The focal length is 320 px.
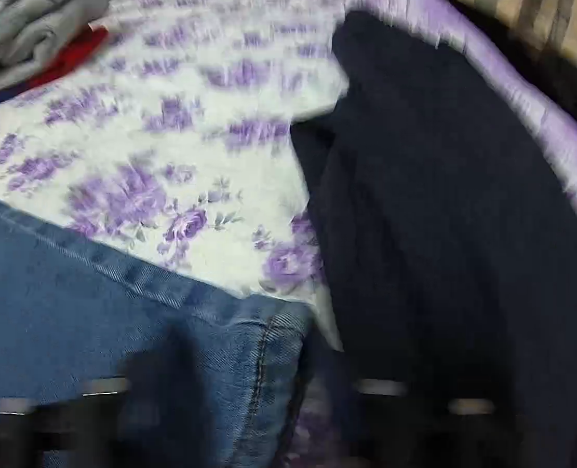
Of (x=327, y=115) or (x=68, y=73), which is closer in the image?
(x=327, y=115)

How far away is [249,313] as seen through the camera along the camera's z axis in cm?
10.5

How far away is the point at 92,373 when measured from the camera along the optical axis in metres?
0.092

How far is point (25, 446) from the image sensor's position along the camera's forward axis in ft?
0.129

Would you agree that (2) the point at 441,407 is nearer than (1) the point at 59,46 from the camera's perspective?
Yes

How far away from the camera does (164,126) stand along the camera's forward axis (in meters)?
0.207

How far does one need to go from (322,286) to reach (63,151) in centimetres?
20.4

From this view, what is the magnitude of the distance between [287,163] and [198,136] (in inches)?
2.58

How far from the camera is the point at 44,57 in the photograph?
9.45 inches

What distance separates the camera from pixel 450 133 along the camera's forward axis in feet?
0.611

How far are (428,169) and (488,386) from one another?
0.105 meters

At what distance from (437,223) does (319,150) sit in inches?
3.01

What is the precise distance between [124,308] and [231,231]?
64mm

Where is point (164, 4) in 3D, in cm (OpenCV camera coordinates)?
(-20.0, -41.2, 42.8)

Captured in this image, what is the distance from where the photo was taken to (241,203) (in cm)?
16.4

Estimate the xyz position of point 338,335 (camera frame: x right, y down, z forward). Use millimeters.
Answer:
(20, 39, 119)

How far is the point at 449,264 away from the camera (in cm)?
11.7

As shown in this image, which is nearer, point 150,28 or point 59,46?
point 59,46

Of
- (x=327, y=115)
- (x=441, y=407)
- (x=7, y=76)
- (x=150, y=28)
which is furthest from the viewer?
(x=150, y=28)

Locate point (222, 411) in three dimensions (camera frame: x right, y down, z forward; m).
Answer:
(-0.020, 0.057, 0.090)

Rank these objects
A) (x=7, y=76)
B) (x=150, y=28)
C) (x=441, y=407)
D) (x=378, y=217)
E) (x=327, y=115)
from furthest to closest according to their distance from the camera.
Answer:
(x=150, y=28)
(x=7, y=76)
(x=327, y=115)
(x=378, y=217)
(x=441, y=407)

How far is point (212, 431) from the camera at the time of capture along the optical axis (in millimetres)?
86

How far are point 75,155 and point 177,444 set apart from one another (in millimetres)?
200
